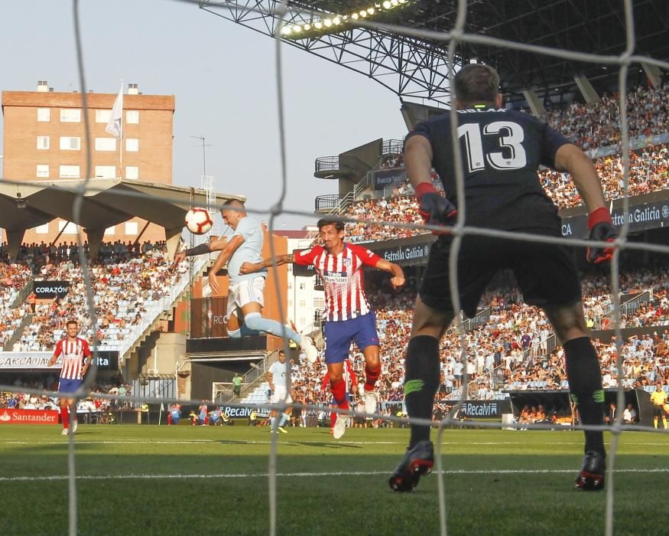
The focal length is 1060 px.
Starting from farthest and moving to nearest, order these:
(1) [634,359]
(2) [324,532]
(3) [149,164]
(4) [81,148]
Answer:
(3) [149,164], (4) [81,148], (1) [634,359], (2) [324,532]

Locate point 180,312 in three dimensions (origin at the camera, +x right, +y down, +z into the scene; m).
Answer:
(-6.01, 1.75, 41.38)

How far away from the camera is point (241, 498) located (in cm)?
473

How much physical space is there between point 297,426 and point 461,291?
19752 mm

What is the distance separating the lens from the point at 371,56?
3441 centimetres

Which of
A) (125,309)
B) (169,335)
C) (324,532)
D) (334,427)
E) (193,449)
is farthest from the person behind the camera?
(169,335)

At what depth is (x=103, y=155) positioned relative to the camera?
5284cm

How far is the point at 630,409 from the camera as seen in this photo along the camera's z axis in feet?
61.7

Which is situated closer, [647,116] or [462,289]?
[462,289]

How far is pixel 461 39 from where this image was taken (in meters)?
3.74

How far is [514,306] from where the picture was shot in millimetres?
27625

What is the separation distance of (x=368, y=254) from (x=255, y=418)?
692 inches

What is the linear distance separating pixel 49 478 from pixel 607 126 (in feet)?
85.5

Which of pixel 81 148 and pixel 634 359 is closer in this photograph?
pixel 634 359

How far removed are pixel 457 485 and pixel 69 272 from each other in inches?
1318

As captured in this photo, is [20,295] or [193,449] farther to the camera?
[20,295]

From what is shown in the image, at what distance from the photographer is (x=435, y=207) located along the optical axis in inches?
155

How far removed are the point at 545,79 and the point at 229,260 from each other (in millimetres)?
26926

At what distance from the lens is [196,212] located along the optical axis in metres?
15.0

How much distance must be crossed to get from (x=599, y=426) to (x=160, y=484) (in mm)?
2526

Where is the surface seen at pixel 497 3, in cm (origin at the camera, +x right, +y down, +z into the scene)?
(473, -767, 3070)

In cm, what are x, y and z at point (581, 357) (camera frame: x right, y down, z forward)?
(110, 40, 470)

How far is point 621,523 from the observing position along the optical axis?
387cm
